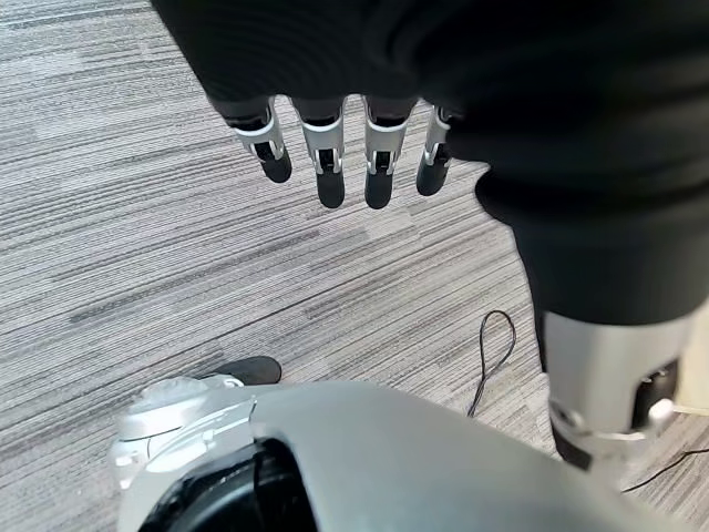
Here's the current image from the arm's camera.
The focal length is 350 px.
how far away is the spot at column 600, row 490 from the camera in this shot 7.5 centimetres
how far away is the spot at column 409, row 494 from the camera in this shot 7.6 centimetres
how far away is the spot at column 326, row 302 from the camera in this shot 61.0 centimetres
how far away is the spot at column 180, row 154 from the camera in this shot 55.6 centimetres
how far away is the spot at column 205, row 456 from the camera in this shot 13.2 centimetres
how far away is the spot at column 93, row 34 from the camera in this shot 54.3 centimetres
